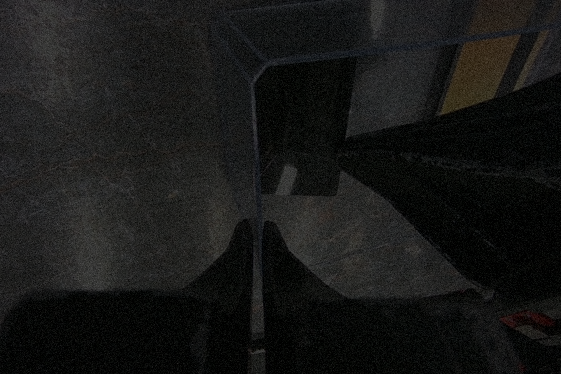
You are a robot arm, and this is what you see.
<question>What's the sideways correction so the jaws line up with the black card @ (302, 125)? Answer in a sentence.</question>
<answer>That's 19 mm right.</answer>
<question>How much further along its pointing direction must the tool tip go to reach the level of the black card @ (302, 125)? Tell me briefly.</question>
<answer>Roughly 34 mm ahead of the tips.</answer>
